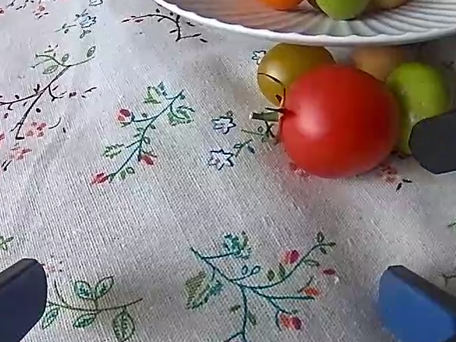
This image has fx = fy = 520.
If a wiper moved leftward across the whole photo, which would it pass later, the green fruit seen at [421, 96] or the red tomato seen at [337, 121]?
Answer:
the red tomato
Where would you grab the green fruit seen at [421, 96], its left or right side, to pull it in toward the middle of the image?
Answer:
left
